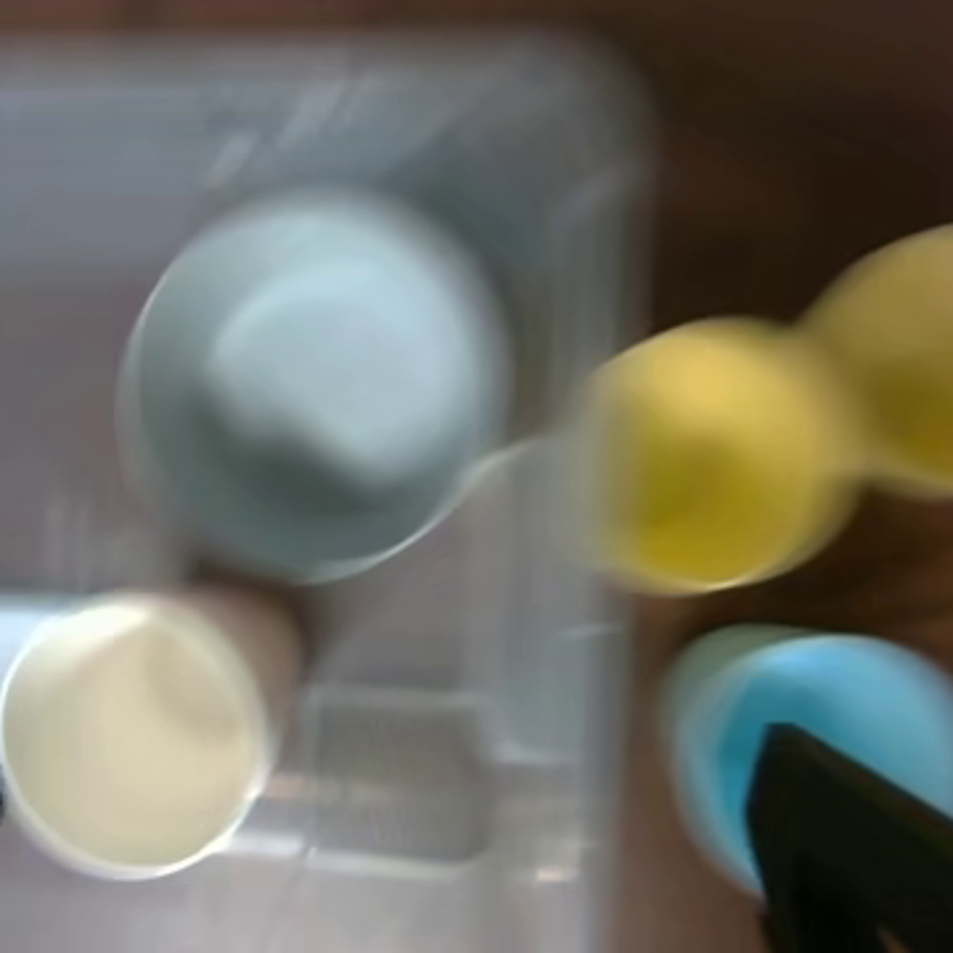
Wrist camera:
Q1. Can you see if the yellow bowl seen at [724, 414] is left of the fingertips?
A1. No

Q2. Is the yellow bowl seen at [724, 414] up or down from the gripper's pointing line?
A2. Down

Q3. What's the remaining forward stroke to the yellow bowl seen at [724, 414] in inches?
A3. Around 7.2 in

